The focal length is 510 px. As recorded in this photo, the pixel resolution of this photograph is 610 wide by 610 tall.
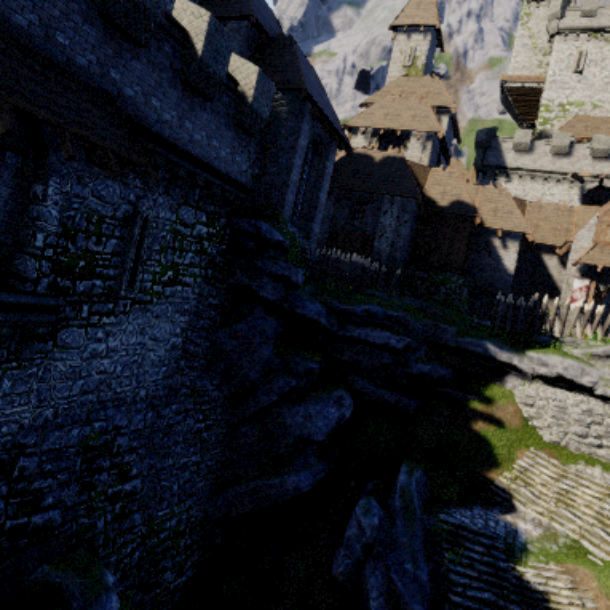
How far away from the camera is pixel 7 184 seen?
9.35 m

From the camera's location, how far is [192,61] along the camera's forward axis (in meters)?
12.2

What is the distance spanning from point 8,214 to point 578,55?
57.5m

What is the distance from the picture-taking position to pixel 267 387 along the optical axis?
19.6 m

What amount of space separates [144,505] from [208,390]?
160 inches

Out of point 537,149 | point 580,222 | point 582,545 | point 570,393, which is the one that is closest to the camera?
point 582,545

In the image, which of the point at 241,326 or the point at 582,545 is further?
the point at 582,545

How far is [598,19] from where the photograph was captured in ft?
166

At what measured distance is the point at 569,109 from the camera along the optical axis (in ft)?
169

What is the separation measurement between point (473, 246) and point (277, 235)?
811 inches

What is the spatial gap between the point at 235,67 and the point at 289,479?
14.3 metres

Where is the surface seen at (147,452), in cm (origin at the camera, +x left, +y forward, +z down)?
(467, 1493, 425)

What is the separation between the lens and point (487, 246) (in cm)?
3445

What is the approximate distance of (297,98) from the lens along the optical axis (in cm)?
1977

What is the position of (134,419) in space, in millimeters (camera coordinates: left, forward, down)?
(4817, 14166, 3139)

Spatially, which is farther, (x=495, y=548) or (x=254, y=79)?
(x=495, y=548)

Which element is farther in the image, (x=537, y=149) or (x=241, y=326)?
(x=537, y=149)

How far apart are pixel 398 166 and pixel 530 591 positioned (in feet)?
72.0

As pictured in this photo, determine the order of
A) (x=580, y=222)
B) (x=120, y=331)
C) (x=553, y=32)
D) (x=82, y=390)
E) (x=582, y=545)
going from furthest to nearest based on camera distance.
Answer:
1. (x=553, y=32)
2. (x=580, y=222)
3. (x=582, y=545)
4. (x=120, y=331)
5. (x=82, y=390)

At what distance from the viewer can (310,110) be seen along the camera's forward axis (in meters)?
20.6

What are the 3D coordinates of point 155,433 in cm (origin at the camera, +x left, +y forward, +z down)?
(455, 1531, 379)

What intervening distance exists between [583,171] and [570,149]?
7.46 ft

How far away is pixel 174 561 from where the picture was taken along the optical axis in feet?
54.7
